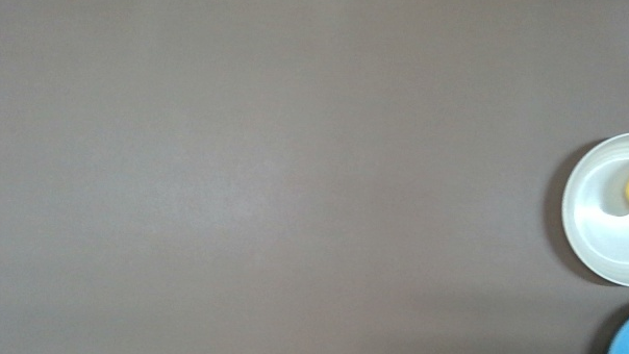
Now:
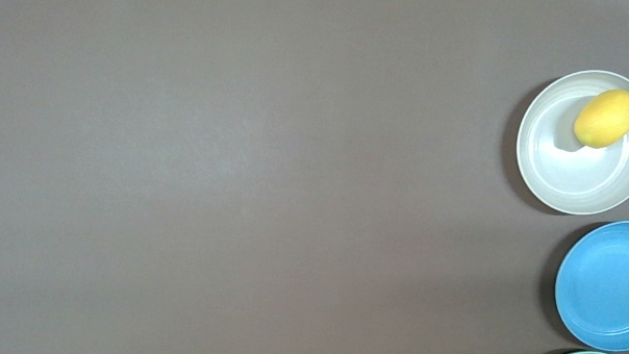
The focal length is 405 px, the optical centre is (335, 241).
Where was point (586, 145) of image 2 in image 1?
out of view
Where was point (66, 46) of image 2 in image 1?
[88, 72]
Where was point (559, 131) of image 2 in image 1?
[608, 194]
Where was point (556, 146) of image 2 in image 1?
[604, 210]
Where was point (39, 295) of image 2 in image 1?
[16, 336]
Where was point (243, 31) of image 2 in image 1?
[274, 69]
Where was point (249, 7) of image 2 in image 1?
[283, 46]
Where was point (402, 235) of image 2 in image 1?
[431, 297]
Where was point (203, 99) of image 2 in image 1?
[225, 135]
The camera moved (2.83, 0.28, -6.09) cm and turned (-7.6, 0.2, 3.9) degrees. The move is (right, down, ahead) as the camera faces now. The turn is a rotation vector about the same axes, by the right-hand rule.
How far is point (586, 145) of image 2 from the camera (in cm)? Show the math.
In image 1: out of view, so can't triangulate
Depth ≈ 55.5 cm
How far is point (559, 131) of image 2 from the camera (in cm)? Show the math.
In image 1: (608, 194)
Lens distortion: small
With the camera's turn undone = (608, 194) rotated by (7.6, -0.2, -3.9) degrees = (608, 119)
Shift in x = 608 − 559 = 49 px
Pixels from centre = 608 − 335 = 273 px
Depth = (focal length × move right − pixels from centre × move ahead) ÷ shift = (405 × 2.83 − 273 × (-6.09)) ÷ 49 = (1146.15 − (-1662.57)) ÷ 49 = 2808.72 ÷ 49 = 57.3 cm
